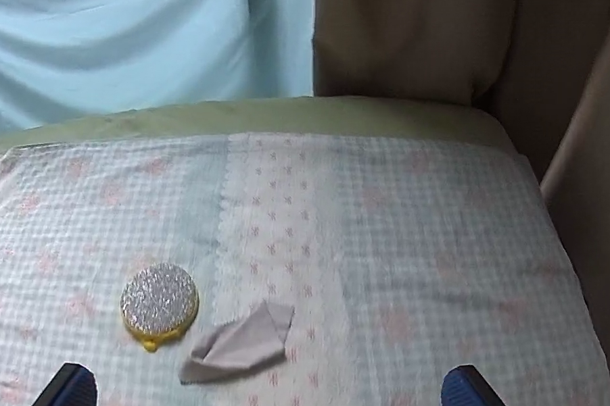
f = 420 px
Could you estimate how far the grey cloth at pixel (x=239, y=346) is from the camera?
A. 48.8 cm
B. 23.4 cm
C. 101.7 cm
A. 48.8 cm
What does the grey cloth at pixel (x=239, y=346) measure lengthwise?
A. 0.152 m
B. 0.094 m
A. 0.152 m
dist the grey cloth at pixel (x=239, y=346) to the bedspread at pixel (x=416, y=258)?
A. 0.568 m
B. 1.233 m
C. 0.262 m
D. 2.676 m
C. 0.262 m
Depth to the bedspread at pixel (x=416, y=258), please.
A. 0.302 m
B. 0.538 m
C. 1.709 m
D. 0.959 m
B. 0.538 m
